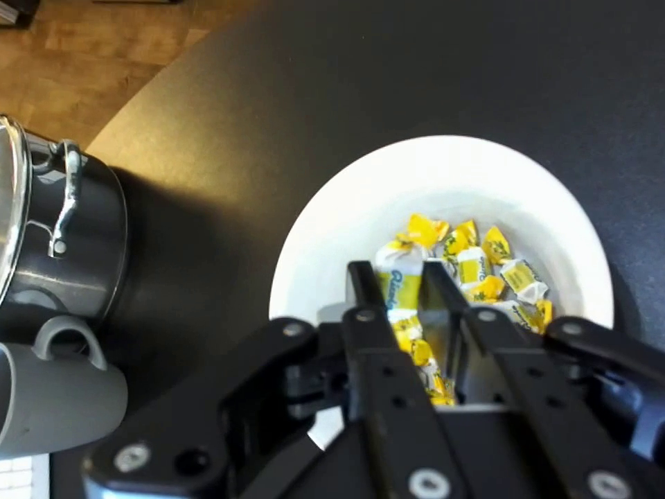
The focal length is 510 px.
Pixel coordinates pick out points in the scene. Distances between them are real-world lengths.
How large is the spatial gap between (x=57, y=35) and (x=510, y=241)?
284.1cm

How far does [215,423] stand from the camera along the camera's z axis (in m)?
0.090

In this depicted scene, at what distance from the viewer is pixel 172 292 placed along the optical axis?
0.447 meters

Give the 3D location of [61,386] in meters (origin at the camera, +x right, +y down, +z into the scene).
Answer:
(-0.213, 0.108, 0.390)

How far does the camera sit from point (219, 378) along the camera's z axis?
101 mm

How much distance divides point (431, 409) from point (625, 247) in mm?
216

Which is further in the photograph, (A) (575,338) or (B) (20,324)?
(B) (20,324)

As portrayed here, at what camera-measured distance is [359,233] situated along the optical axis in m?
0.282

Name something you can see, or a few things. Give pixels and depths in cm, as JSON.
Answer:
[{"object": "bowl", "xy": [450, 161], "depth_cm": 24.8}]

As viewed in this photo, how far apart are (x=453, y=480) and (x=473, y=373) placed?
5.4 centimetres

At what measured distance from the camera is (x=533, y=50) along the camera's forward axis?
31.0cm

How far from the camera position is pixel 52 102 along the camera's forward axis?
2329 mm

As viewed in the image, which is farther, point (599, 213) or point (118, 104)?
point (118, 104)

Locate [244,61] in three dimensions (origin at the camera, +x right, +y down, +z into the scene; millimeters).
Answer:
(-81, -172, 462)

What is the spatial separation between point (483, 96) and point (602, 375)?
243 millimetres

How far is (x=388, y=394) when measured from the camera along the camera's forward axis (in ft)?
0.301

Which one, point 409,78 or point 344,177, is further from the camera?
point 409,78

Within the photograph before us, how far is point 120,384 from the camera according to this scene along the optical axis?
0.445 metres
